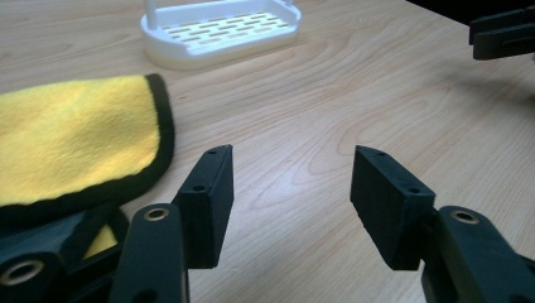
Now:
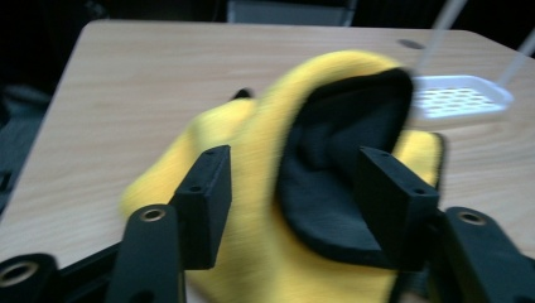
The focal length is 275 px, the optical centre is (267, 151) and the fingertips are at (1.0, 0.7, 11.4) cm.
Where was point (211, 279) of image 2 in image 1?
out of view
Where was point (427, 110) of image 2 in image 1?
[197, 46]
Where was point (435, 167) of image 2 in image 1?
[154, 124]
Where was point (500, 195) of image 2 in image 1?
[268, 135]
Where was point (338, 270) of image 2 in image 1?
out of view
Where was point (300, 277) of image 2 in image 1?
out of view
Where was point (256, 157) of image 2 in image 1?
out of view
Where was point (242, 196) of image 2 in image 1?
out of view
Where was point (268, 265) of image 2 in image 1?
out of view
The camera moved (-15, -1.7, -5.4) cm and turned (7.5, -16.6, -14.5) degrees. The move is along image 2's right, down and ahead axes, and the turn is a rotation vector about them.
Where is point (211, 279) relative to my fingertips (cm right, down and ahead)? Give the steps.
Match in image 1: out of view, so can't triangulate
Depth ~ 14.5 cm
Right of the camera = (x - centre x) * depth / focal length = (211 - 267) * 14.5 / 275 = -3.0 cm
Down from the camera = (y - centre y) * depth / focal length = (279 - 151) * 14.5 / 275 = 6.7 cm
From the fingertips = (right, down, depth) - fingertips = (-3.0, 6.7, 14.5) - (1.0, 0.7, 11.4) = (-4.0, 6.0, 3.1) cm
Would the fingertips close on that exact spot? no
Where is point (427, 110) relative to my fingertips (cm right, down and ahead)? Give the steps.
Match in image 1: (197, 46)
Lens distortion: small
Corrected for the turn = (197, 46) rotated by (-7.5, 16.6, 14.5) degrees = (301, 83)
Parallax in x = 301 - 427 = -126 px
Pixels from centre = 301 - 267 = 34 px
Depth = (focal length * move right - pixels from centre * move ahead) / parallax = (275 * (-15) - 34 * (-5.4)) / (-126) = (-4125 - (-183.6)) / (-126) = -3941.4 / (-126) = 31.3 cm
Right of the camera ~ 18.3 cm
Down from the camera ~ -4.8 cm
From the fingertips = (right, down, depth) - fingertips = (18.3, -4.8, 31.3) - (1.0, 0.7, 11.4) = (17.3, -5.5, 19.9) cm
Would the fingertips close on that exact spot? no
